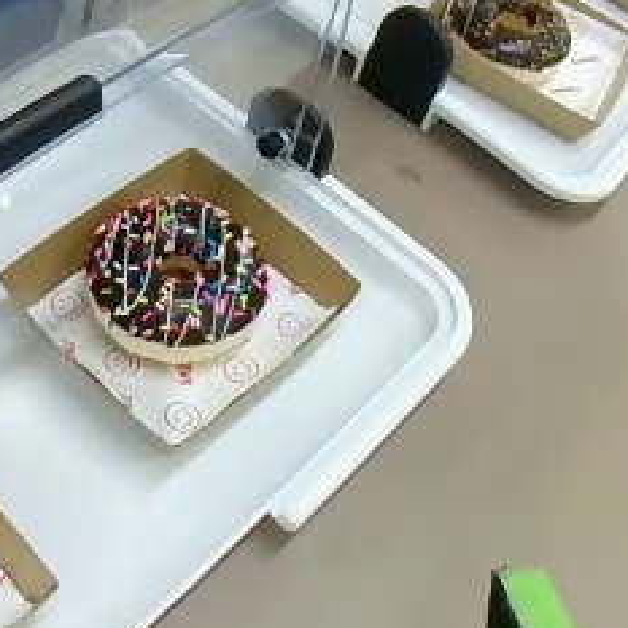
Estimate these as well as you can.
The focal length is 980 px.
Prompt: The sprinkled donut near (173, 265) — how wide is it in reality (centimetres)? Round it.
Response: 9 cm

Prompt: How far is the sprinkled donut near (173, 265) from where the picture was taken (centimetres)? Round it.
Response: 49 cm

